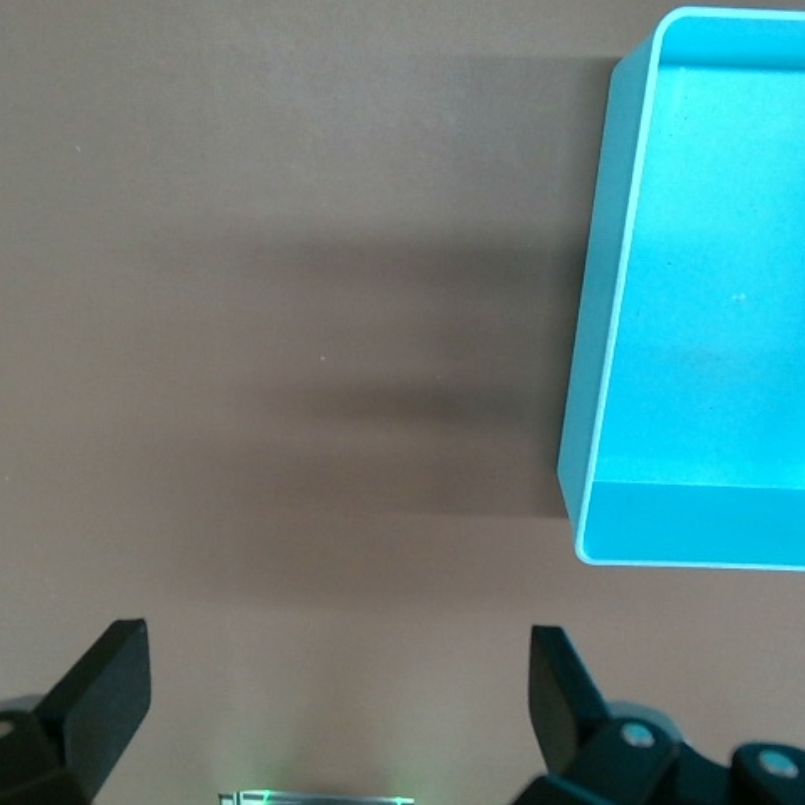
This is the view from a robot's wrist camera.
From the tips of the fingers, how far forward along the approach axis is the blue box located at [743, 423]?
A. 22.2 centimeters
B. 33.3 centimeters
B
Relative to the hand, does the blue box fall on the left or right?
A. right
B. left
A
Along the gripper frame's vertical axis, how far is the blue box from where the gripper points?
0.7 centimeters up
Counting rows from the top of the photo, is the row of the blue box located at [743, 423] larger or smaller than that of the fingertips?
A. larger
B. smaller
B
